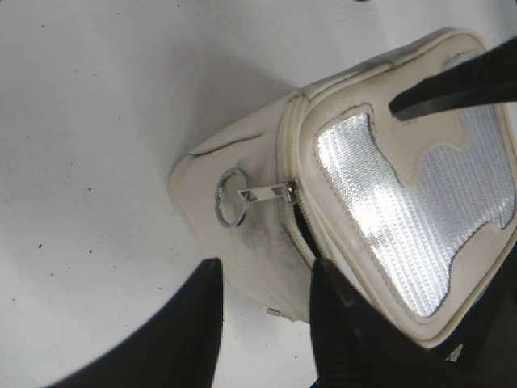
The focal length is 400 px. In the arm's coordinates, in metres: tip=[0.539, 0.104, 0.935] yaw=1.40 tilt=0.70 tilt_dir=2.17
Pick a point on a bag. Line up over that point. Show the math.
Bag: at (262, 279)
Where the gripper would land: (132, 249)
Offset right in the image ≈ 0.052 m
Offset up in the image ≈ -0.012 m
Image right, in the arm's axes = (cos(yaw), sin(yaw)) = (cos(1.40), sin(1.40)) = (0.170, 0.985)
Image up, in the arm's axes = (-sin(yaw), cos(yaw)) = (-0.985, 0.170)
Move = offset right × image right + offset up × image up = 0.052 × (0.170, 0.985) + (-0.012) × (-0.985, 0.170) = (0.021, 0.049) m
Goal = tip + move = (0.539, 0.104) + (0.021, 0.049) = (0.560, 0.153) m
Length of the move = √(0.021² + 0.049²) = 0.053 m
Already lined up (within 0.02 m)? 0.053 ≥ 0.02, so no
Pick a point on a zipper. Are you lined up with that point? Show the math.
Zipper: at (292, 210)
Where the gripper would land: (132, 249)
Offset right in the image ≈ 0.032 m
Offset up in the image ≈ 0.024 m
Image right, in the arm's axes = (cos(yaw), sin(yaw)) = (cos(1.40), sin(1.40)) = (0.170, 0.985)
Image up, in the arm's axes = (-sin(yaw), cos(yaw)) = (-0.985, 0.170)
Move = offset right × image right + offset up × image up = 0.032 × (0.170, 0.985) + 0.024 × (-0.985, 0.170) = (-0.018, 0.036) m
Goal = tip + move = (0.539, 0.104) + (-0.018, 0.036) = (0.521, 0.140) m
Length of the move = √((-0.018)² + 0.036²) = 0.040 m
Lined up (within 0.02 m)? 0.040 ≥ 0.02, so no
